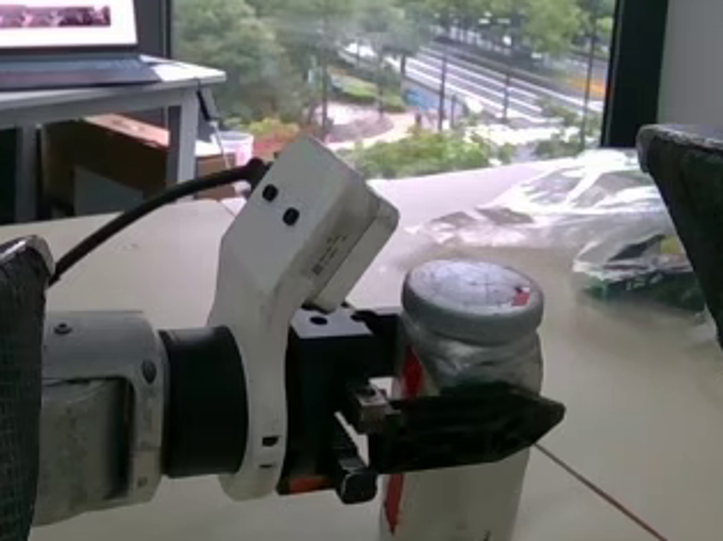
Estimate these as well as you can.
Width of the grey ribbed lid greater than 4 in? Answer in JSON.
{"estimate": false}
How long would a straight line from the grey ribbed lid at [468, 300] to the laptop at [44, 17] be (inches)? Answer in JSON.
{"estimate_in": 46.3}
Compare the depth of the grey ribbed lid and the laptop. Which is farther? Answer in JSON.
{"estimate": "laptop"}
